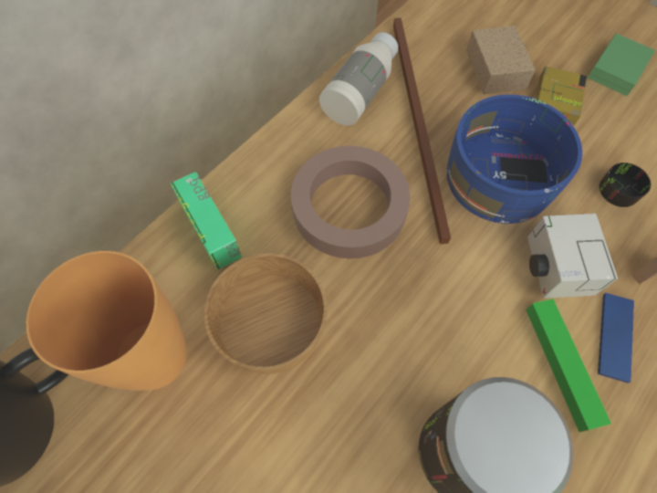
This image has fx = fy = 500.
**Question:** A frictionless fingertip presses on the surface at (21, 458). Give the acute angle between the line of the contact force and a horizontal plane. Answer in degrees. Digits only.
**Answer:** 6

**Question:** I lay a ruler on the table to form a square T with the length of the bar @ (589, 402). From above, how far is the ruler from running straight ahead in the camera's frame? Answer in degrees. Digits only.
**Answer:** 76

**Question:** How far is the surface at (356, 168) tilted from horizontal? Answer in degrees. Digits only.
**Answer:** 90

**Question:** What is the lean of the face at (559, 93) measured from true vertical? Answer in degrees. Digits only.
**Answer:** 90

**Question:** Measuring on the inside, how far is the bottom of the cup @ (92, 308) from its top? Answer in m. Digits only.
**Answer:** 0.116

